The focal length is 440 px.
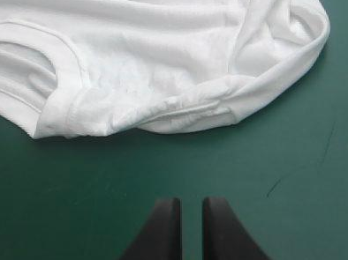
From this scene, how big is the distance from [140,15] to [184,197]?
148 mm

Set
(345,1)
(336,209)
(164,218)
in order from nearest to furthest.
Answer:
(164,218), (336,209), (345,1)

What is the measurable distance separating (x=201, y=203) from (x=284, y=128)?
0.235 feet

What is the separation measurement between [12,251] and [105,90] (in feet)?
0.386

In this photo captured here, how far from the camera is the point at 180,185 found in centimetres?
27.1

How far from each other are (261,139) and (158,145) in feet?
0.219

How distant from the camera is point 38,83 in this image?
32.2 cm

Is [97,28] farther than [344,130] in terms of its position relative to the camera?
Yes

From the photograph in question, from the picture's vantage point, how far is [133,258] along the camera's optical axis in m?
0.088

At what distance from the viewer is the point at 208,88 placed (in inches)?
11.10

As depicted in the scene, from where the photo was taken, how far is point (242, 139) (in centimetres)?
27.7

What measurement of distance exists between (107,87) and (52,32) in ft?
0.252

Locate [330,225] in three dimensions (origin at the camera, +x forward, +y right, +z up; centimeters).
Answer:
(24.3, 8.7, -5.3)

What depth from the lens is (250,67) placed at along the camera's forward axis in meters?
0.290

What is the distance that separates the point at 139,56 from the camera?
317 mm

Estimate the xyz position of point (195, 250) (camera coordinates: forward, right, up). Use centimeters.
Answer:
(25.1, 1.2, -6.9)

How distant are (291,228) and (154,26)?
17.4 cm

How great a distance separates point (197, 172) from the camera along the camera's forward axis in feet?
0.894

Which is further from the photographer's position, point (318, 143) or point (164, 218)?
point (318, 143)

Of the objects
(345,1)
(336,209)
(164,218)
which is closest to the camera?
(164,218)

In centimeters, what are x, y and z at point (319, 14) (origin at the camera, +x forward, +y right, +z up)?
(29.8, 10.0, 8.0)

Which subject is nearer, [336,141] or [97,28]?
[336,141]

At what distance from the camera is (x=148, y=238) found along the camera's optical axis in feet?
0.314
